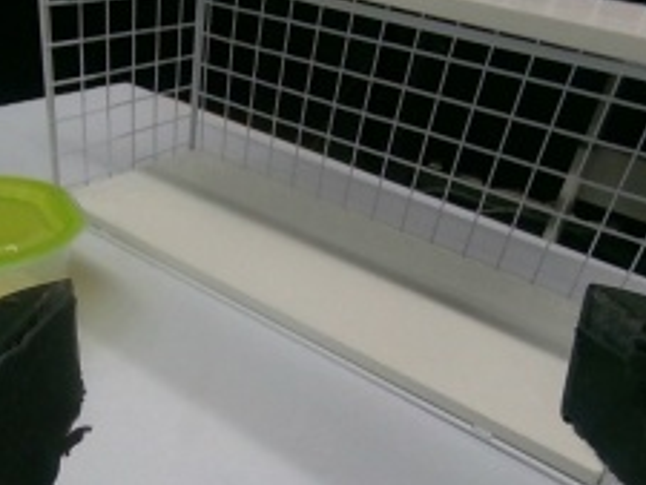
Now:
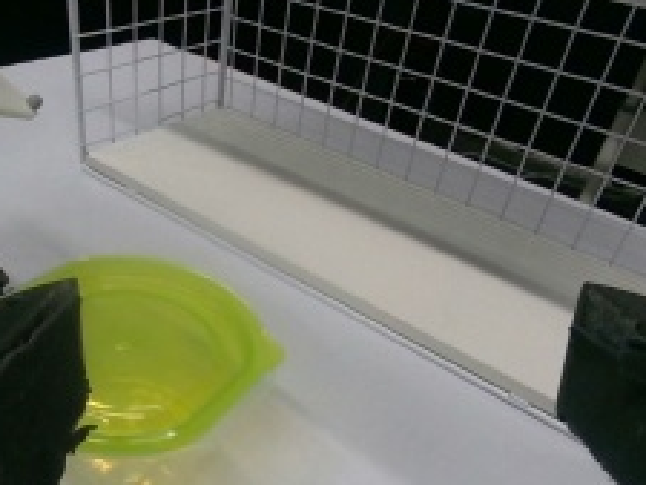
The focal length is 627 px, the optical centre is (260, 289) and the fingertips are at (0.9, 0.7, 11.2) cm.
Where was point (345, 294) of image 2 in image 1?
[316, 332]
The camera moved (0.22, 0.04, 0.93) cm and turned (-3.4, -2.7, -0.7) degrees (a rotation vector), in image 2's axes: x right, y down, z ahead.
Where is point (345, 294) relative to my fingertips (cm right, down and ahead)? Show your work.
In image 1: (316, 332)
Lens distortion: small
Corrected for the turn = (316, 332) rotated by (3.4, 2.7, 0.7) degrees = (345, 296)
Parallax in y = 296 - 294 = 2 px, too small to triangulate
Estimated depth: about 35.8 cm
Right of the camera = (x - centre x) * depth / focal length = (345 - 260) * 35.8 / 627 = 4.9 cm
Down from the camera = (y - centre y) * depth / focal length = (294 - 289) * 35.8 / 627 = 0.3 cm
Offset = (right, down, depth) - fingertips = (4.9, 0.3, 35.8) - (0.9, 0.7, 11.2) = (4.0, -0.4, 24.6) cm
Between the fingers? no
